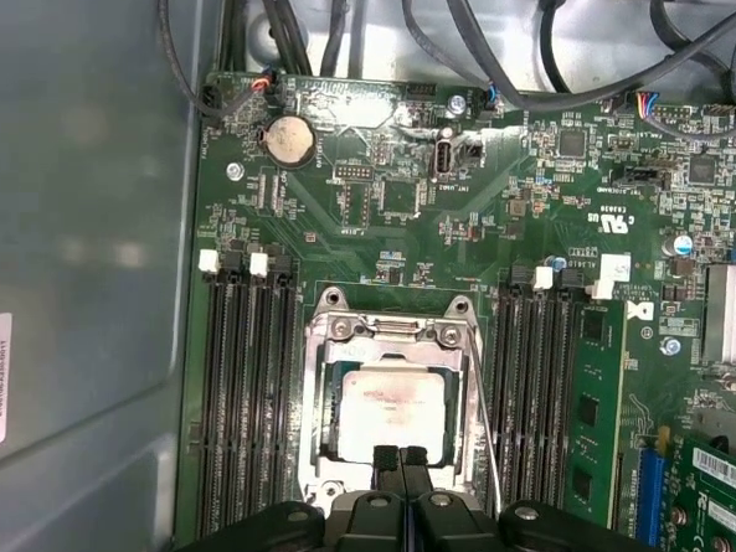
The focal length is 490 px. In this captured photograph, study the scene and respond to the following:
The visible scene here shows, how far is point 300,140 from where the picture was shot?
0.208 meters

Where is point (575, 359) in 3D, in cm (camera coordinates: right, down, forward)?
(8.8, 3.5, 20.6)

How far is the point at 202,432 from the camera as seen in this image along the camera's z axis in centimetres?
21.1

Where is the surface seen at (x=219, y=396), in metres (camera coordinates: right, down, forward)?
(-0.064, 0.052, 0.213)

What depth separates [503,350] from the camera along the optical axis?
0.692 ft

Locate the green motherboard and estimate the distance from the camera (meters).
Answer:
(389, 197), 0.214 meters

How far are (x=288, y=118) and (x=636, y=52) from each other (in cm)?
16.4

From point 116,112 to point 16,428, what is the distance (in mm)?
95

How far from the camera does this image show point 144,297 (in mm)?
181

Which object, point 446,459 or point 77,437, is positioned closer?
point 77,437

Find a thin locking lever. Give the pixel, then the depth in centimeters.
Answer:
(482,397), 21.1 centimeters

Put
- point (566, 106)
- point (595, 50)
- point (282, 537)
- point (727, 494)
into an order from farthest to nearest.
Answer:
point (595, 50), point (566, 106), point (727, 494), point (282, 537)

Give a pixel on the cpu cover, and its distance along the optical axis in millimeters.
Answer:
(389, 336), 208 millimeters

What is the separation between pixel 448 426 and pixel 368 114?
13.9 cm

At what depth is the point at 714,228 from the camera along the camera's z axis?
21.2 cm

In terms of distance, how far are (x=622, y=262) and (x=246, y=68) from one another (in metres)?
0.192

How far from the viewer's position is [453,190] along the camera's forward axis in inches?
8.42

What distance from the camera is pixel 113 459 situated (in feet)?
0.540

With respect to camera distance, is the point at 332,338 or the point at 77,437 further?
the point at 332,338

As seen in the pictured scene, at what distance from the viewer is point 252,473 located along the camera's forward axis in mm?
213
